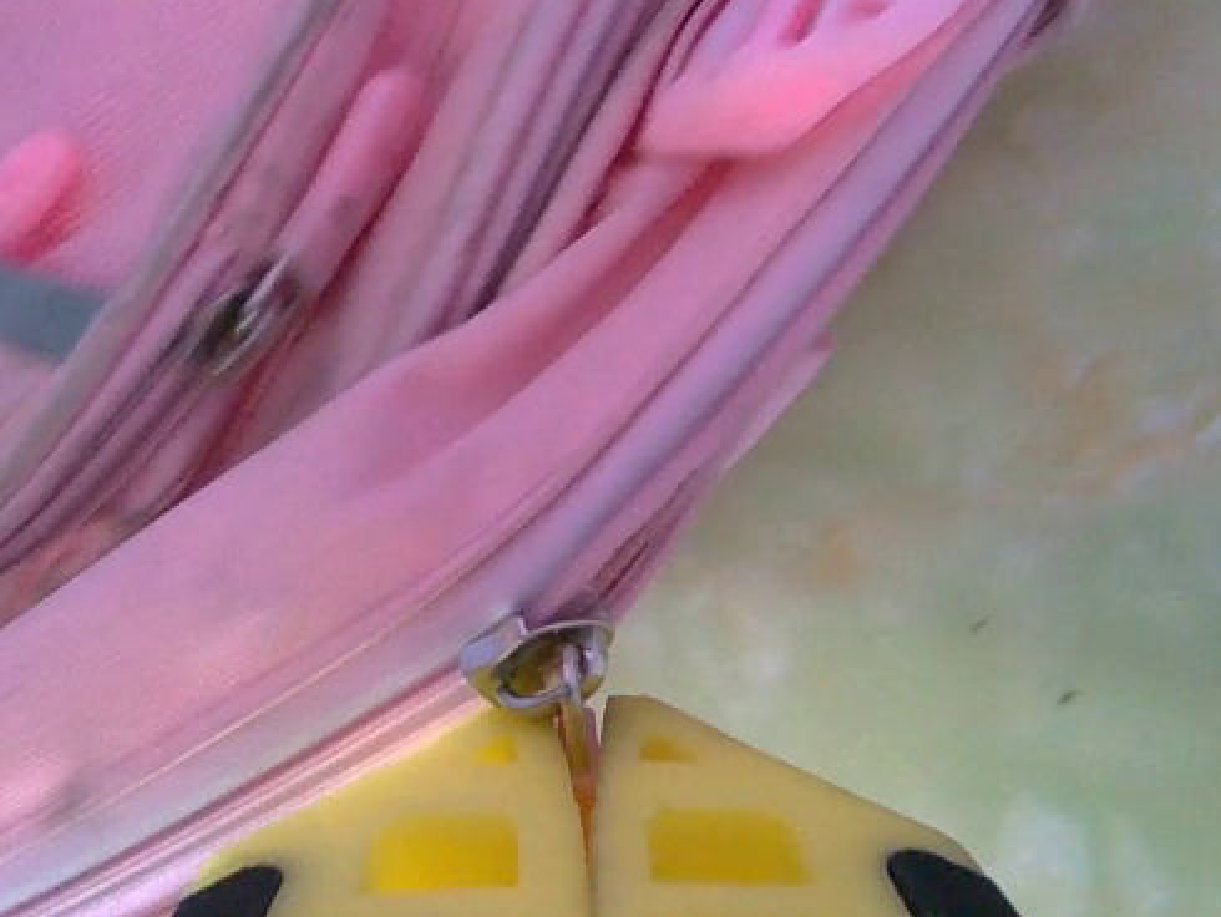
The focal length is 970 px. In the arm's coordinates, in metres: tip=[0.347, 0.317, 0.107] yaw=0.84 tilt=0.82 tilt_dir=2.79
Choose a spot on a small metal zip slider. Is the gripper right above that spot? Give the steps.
Small metal zip slider: pixel (539, 659)
Going straight down, the gripper lands at: (775, 714)
Gap right in the picture ≈ 0.000 m
Gap up in the picture ≈ 0.008 m
Picture right, in the arm's axes = (cos(yaw), sin(yaw)) = (cos(0.84), sin(0.84)) = (0.667, 0.745)
Picture up, in the arm's axes = (-sin(yaw), cos(yaw)) = (-0.745, 0.667)
Move = gap right * picture right + gap up * picture up = 0.000 * (0.667, 0.745) + 0.008 * (-0.745, 0.667) = (-0.006, 0.005) m
New position = tip + move = (0.347, 0.317) + (-0.006, 0.005) = (0.341, 0.322) m
Distance to move = sqrt((-0.006)^2 + 0.005^2) = 0.008 m
Lined up (within 0.02 m)? 0.008 < 0.02, so yes
